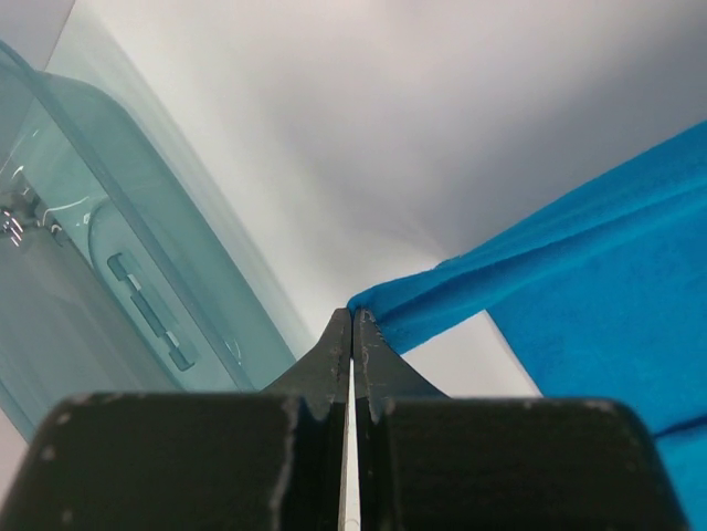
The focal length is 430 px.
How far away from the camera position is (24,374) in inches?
14.04

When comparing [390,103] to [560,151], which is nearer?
[560,151]

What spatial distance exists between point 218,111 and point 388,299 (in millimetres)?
171

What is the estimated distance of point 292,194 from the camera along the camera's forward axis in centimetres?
25.8

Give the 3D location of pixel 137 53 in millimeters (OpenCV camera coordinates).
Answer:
(-140, -137, 272)

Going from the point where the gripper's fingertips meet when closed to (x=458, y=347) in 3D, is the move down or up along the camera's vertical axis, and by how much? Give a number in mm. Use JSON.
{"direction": "down", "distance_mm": 27}

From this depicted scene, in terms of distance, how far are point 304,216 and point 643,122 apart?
0.175 meters

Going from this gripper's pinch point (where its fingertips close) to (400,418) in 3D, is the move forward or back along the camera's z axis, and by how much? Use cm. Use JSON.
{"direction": "back", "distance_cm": 11.5}

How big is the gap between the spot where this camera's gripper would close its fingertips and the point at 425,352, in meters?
0.119

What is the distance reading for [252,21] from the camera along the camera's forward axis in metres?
0.234

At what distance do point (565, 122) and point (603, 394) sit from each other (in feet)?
0.454

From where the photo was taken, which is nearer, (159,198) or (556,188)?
(556,188)

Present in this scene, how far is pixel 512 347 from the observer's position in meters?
0.232

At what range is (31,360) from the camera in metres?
0.362

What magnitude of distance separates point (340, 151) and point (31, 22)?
0.250 meters

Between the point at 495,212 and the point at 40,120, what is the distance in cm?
32.2

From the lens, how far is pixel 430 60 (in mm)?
204

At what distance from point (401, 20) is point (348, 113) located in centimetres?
5.0

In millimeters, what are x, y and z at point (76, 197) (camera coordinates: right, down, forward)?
(-222, -57, 338)

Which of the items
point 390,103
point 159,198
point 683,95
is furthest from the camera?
point 159,198

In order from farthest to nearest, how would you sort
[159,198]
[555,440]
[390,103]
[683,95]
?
[159,198]
[390,103]
[683,95]
[555,440]

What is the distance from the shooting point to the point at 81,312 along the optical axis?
37.9 centimetres

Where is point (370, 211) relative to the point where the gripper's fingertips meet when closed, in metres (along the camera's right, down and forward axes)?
(0.009, -0.050, 0.092)

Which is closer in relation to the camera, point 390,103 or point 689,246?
point 689,246

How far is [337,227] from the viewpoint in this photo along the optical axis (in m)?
0.253

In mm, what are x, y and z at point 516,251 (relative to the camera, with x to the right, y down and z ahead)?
(75, -8, 202)

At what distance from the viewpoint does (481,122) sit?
20.4 centimetres
